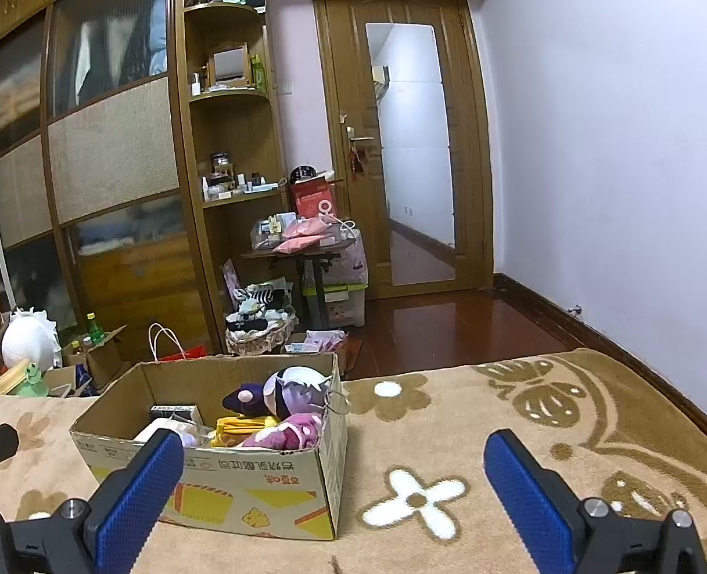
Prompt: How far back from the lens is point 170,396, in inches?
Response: 14.7 inches

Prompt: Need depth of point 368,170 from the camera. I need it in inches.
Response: 73.9 inches

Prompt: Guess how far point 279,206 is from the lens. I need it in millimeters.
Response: 1530 millimeters

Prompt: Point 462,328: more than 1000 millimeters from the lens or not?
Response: Yes

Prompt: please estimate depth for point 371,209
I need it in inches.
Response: 76.2 inches

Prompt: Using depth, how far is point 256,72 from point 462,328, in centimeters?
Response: 153.1 centimeters

